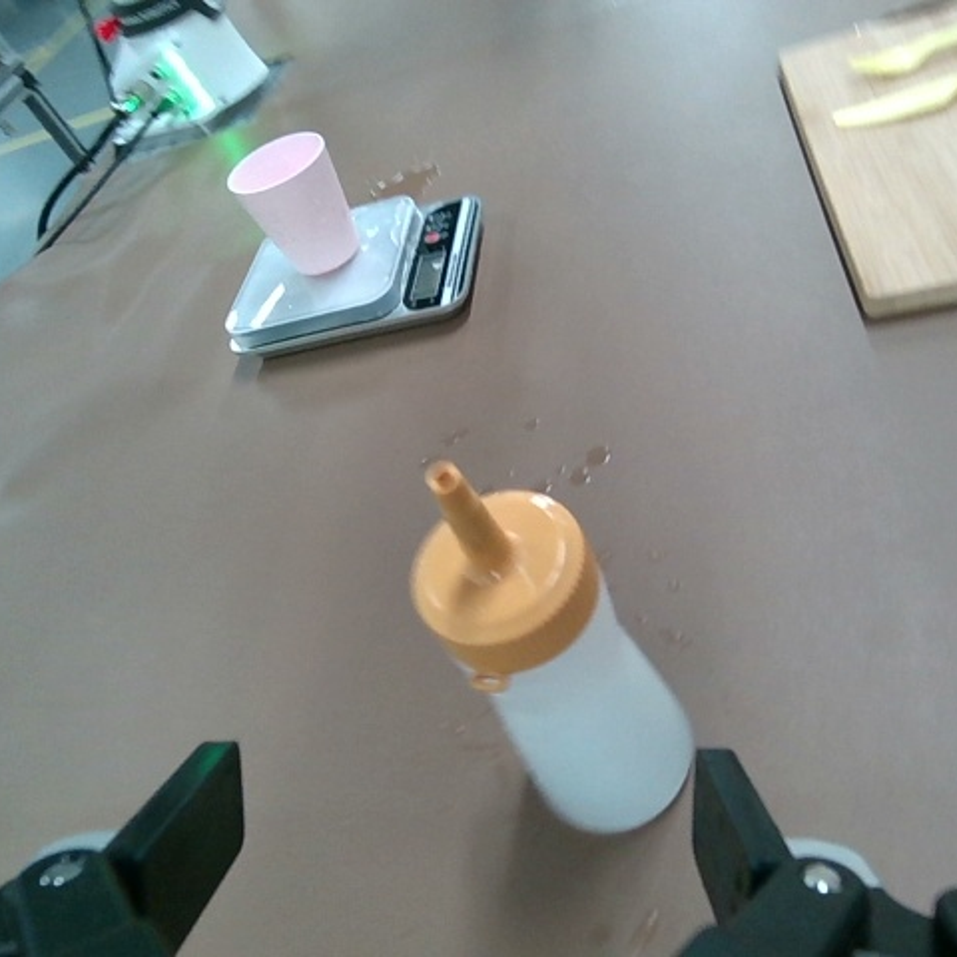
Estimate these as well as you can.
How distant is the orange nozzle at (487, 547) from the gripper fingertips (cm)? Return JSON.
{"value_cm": 6}
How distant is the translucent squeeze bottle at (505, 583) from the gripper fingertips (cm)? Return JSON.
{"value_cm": 6}
